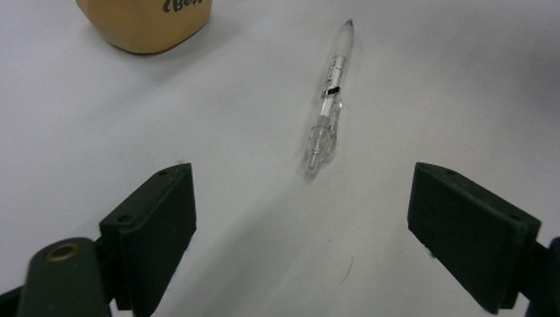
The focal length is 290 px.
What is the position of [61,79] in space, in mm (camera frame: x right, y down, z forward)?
(-131, -47, 170)

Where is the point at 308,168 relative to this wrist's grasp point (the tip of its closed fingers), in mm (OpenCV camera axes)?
(7, -2, 50)

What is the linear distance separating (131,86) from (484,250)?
18.9 cm

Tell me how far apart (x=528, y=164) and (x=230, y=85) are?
0.679ft

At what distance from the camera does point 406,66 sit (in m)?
0.23

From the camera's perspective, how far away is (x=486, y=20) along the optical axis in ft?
0.92

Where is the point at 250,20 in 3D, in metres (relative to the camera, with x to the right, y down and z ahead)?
(-0.024, -0.109, 0.226)

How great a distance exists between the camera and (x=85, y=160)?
0.481ft

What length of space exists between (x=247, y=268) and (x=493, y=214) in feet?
0.33

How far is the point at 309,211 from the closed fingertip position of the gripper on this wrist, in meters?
0.04

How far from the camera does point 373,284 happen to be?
0.14 metres

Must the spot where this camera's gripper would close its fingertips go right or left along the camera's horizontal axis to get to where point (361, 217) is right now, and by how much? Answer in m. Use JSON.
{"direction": "right", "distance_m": 0.034}

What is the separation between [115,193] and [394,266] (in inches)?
5.62

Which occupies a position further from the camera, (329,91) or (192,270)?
(329,91)

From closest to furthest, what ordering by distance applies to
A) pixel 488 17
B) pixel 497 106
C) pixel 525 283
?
pixel 525 283 → pixel 497 106 → pixel 488 17

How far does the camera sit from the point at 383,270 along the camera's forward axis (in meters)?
0.14

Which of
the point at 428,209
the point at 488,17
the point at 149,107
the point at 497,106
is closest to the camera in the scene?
the point at 428,209

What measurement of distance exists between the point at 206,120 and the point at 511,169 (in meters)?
0.20

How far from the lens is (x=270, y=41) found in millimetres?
216

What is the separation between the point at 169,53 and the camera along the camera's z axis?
194 mm

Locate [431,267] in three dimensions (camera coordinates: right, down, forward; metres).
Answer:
(0.077, 0.055, 0.145)

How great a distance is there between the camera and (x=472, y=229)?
75 millimetres

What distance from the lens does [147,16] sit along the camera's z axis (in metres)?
0.16

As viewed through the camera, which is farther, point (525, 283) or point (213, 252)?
point (213, 252)

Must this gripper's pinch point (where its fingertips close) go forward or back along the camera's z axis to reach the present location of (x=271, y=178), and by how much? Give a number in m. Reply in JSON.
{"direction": "forward", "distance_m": 0.044}

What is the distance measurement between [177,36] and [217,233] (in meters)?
0.13

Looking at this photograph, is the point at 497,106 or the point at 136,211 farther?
the point at 497,106
